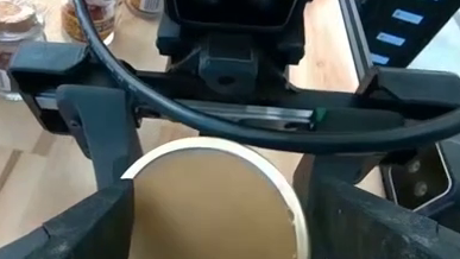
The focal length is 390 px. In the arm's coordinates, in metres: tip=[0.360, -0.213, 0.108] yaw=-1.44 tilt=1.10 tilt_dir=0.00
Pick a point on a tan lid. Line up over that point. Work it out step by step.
Tan lid: pixel (212, 233)
Where the gripper would land: (220, 195)
Error right in the image: about -0.001 m
Error up in the image: about -0.009 m
Image right, in the arm's axes = (cos(yaw), sin(yaw)) = (cos(-1.44), sin(-1.44)) = (0.130, -0.991)
Image up, in the arm's axes = (-sin(yaw), cos(yaw)) = (0.991, 0.130)
Move = error right * image right + error up * image up = -0.001 * (0.130, -0.991) + (-0.009) * (0.991, 0.130) = (-0.009, 0.000) m
Target = tip + move = (0.360, -0.213) + (-0.009, 0.000) = (0.351, -0.213) m
Distance to move = sqrt((-0.009)^2 + 0.000^2) = 0.009 m
Lined up already (within 0.02 m)? 0.009 < 0.02, so yes
